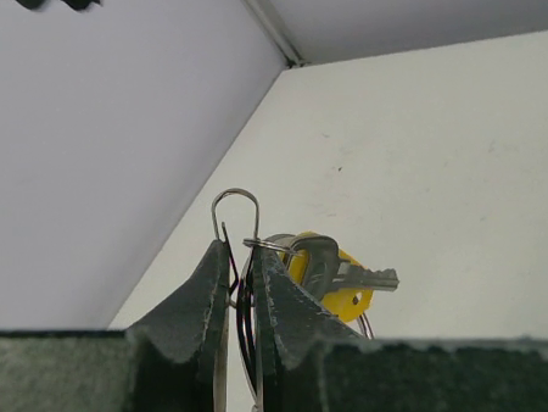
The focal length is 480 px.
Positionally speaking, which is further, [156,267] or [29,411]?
[156,267]

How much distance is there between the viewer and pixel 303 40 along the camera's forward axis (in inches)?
34.62

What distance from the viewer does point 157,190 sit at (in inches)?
30.25

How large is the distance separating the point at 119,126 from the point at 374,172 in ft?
1.26

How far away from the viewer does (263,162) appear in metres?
0.74

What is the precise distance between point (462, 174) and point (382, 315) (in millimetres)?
172

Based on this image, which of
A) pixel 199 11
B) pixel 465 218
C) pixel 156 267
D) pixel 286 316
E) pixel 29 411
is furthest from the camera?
pixel 199 11

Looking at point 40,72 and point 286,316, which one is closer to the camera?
point 286,316

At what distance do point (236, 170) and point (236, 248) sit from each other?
0.537 ft

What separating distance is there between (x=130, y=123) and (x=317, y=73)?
0.32m

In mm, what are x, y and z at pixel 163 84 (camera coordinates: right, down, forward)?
(-177, -195, 754)

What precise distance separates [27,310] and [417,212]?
531mm

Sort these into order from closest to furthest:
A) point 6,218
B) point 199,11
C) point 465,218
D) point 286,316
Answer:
point 286,316, point 465,218, point 6,218, point 199,11

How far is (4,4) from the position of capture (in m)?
0.58

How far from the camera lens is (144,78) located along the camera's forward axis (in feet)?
2.39

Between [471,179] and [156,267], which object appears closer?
[471,179]

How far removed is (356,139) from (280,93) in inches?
9.58

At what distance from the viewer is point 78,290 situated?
27.38 inches

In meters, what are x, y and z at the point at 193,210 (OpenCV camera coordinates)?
(-0.131, 0.006, 0.768)

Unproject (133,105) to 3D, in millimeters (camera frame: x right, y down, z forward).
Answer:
(-217, -155, 721)

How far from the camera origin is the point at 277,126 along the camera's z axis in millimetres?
781

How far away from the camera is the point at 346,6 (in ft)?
2.50

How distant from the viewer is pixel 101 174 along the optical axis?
0.70 meters
